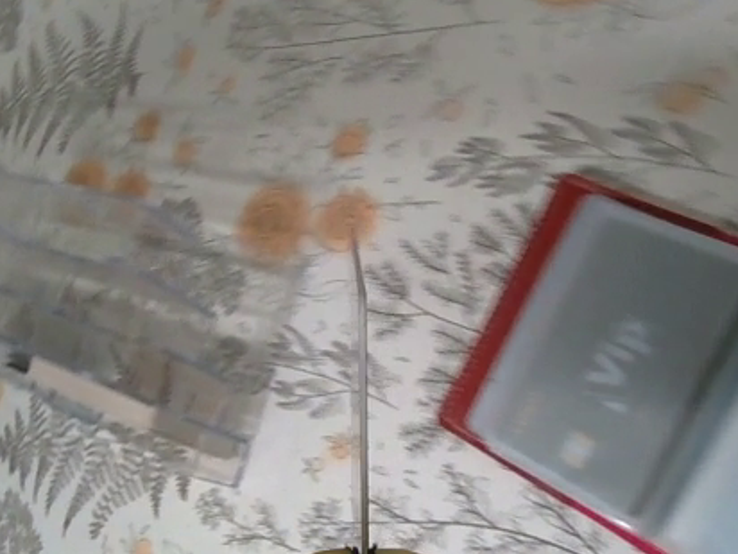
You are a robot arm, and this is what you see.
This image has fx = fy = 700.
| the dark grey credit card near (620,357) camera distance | 23cm |
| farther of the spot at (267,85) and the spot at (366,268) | the spot at (267,85) |
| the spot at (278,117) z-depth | 35cm |
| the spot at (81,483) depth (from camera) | 35cm |
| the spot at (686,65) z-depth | 25cm |
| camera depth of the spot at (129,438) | 34cm |
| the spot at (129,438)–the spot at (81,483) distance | 4cm |
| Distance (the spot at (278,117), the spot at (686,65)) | 18cm |
